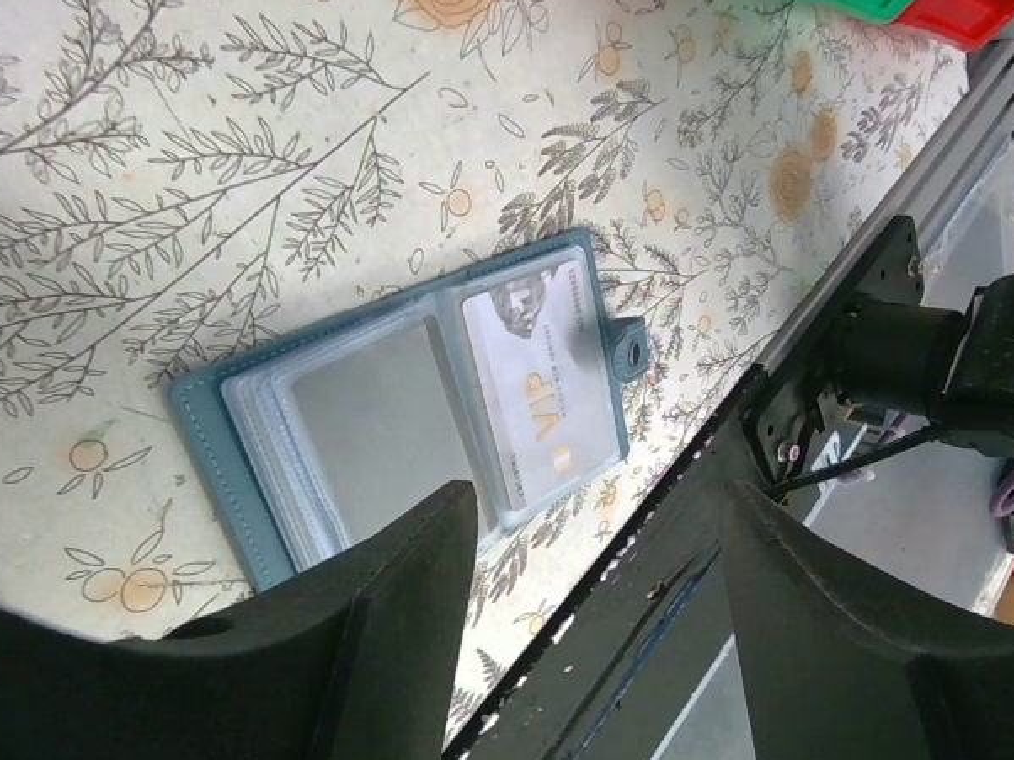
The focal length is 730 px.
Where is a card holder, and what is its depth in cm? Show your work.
Pixel: (457, 383)
Opposite edges: (217, 502), (647, 345)
Span in pixels = √((647 - 217)² + (502 - 345)²) = 458 px
Real span ≈ 16.9 cm
Distance = focal length × real span / span in pixels = 730 × 16.9 / 458 = 26.9 cm
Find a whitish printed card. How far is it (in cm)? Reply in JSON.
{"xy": [536, 337], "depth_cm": 26.9}
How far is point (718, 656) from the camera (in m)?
0.417
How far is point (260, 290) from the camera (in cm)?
20.8
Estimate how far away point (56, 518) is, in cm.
18.3
